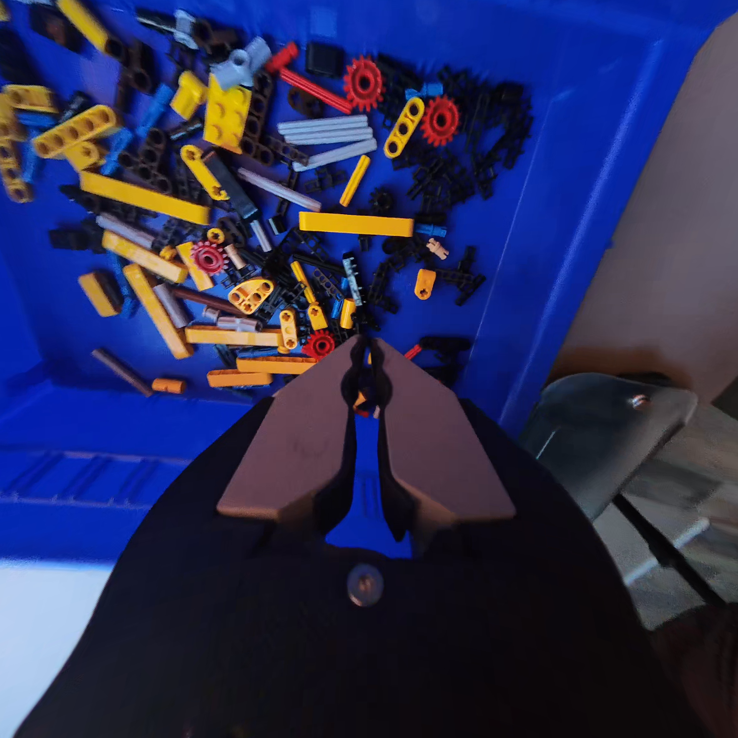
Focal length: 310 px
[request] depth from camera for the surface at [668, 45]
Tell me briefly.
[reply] The camera is 0.097 meters from the surface at [668, 45].
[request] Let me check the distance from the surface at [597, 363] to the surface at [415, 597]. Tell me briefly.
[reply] It's about 0.220 meters.
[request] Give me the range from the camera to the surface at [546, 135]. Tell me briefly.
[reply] Looks like 0.142 meters.
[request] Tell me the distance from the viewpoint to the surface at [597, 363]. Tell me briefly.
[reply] About 0.208 meters.
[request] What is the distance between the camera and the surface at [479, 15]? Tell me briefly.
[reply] Looks like 0.101 meters.
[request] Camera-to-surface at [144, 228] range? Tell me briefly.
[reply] 0.156 meters, roughly.
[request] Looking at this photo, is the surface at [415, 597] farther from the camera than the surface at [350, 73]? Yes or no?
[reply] No
